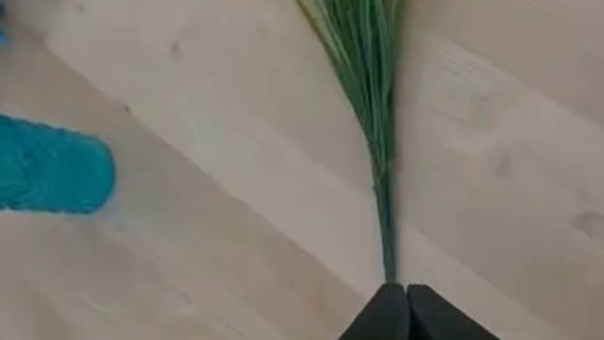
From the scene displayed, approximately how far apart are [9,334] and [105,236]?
0.108 metres

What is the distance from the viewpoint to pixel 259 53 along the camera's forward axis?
33.7 cm

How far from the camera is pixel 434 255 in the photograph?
279 millimetres

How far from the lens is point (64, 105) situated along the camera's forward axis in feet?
1.302

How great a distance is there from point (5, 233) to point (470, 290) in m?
0.328

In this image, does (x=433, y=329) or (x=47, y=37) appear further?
(x=47, y=37)

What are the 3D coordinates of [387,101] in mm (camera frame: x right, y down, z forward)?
(47, -36, 291)

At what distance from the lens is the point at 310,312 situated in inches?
11.96

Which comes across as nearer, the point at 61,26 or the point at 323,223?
the point at 323,223

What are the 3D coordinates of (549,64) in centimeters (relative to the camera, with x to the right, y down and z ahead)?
(12.5, -5.3, 26.7)

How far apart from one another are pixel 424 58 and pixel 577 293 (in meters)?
0.146

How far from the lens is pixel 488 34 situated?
0.282 metres

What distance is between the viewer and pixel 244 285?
32.3 cm

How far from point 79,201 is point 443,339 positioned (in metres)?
0.322

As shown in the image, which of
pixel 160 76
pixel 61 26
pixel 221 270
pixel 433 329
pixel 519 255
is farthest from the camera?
pixel 61 26

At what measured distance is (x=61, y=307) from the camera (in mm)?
378

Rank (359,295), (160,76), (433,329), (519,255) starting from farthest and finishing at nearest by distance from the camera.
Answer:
(160,76)
(359,295)
(519,255)
(433,329)

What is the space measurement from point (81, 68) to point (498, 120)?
28.3cm

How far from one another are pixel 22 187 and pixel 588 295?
0.306 m

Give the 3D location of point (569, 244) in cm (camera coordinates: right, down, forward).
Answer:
(13.1, 3.7, 25.2)

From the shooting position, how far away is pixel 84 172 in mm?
350

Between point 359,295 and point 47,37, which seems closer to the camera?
point 359,295

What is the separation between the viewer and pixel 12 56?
42.3 centimetres
